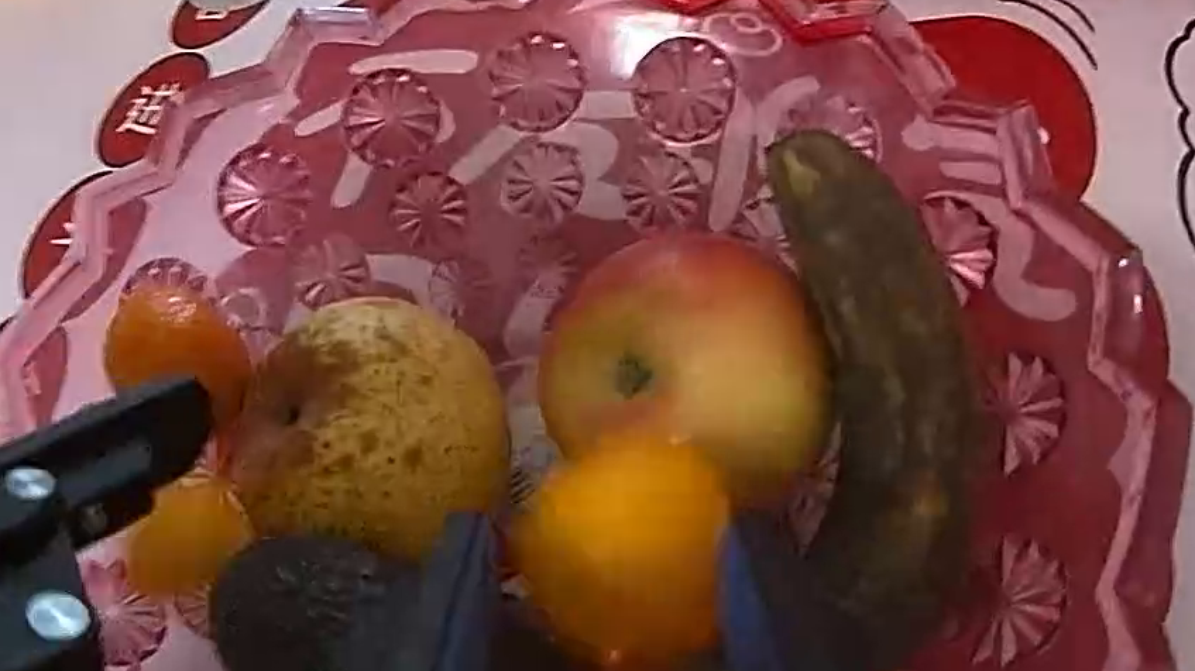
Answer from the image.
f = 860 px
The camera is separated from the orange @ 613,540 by 0.15 m.
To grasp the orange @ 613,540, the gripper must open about 0.04 m.
